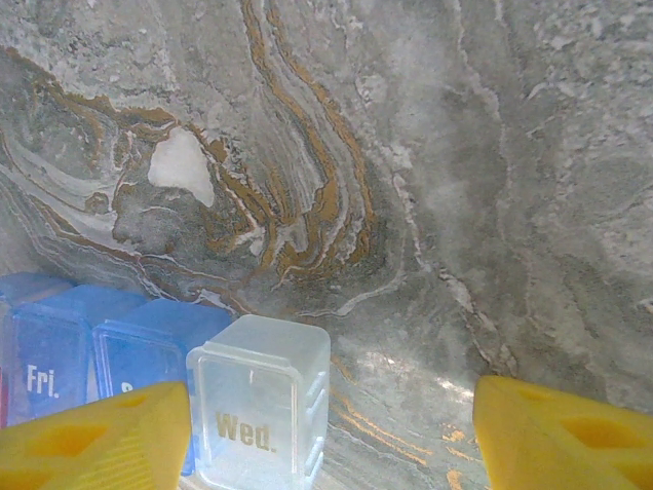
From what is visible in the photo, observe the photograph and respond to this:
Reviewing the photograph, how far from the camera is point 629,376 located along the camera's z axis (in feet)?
0.268

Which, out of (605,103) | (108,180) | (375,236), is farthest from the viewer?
(108,180)

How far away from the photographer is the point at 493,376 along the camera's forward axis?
0.289 ft

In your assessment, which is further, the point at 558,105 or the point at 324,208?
the point at 324,208

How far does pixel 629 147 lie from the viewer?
73 mm

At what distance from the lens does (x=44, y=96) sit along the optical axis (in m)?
0.116

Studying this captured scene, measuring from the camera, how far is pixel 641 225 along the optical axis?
0.075 meters

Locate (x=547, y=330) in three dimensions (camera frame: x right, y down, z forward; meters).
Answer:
(0.047, 0.018, 0.085)

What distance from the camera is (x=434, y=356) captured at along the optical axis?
0.312 feet

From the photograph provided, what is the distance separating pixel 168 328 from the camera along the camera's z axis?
0.316 ft

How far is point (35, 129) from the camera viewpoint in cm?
12.0

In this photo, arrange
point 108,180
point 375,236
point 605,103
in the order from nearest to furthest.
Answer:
point 605,103
point 375,236
point 108,180

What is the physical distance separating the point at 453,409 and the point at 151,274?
0.091 meters

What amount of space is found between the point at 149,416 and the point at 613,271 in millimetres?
94

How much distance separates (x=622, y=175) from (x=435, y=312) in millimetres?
46

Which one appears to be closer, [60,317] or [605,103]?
[605,103]

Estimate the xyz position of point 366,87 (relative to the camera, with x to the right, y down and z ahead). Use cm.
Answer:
(0.8, -3.4, 8.6)

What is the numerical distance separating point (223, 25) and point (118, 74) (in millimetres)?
34

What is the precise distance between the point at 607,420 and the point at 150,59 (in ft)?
0.414

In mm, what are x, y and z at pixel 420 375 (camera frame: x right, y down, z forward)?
(23, 32, 98)

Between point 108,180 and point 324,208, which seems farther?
point 108,180

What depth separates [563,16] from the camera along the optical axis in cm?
7.1

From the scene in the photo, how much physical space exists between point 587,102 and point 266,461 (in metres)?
0.098
